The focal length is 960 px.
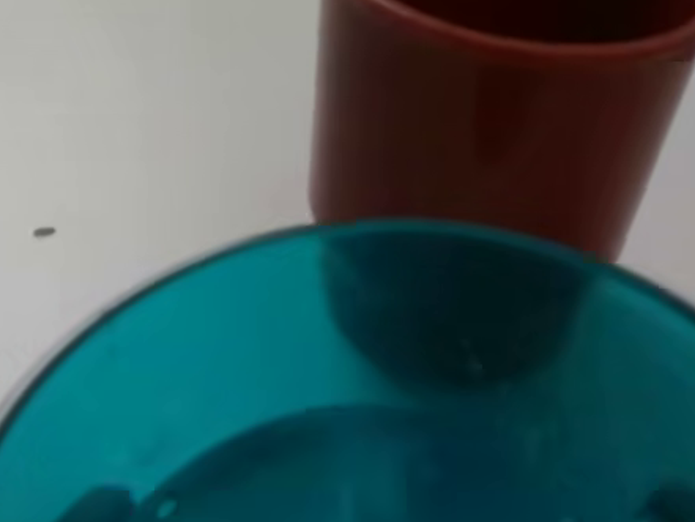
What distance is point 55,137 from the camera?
0.911 ft

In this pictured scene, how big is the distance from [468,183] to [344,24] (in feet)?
0.126

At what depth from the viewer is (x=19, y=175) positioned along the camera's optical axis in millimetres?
264

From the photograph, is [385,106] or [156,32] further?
[156,32]

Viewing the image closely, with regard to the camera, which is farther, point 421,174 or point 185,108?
point 185,108

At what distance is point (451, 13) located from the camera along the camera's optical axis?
0.788 ft

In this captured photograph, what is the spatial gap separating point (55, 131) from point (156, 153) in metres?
0.030

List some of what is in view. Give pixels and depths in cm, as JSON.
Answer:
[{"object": "red-brown cup", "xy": [514, 90], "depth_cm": 16.8}]

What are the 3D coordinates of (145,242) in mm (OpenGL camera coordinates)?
(-52, 5, -250)

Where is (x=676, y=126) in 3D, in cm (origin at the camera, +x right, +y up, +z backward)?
(10.6, 4.3, -31.1)

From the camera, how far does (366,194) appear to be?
0.201 metres

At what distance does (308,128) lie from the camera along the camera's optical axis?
293 mm

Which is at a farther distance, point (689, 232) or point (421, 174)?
point (689, 232)

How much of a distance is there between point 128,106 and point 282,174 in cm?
5.5

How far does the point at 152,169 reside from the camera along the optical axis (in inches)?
10.69

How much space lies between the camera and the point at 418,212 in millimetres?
194

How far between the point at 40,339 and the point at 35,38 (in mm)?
133

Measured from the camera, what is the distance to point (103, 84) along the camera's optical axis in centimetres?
30.0
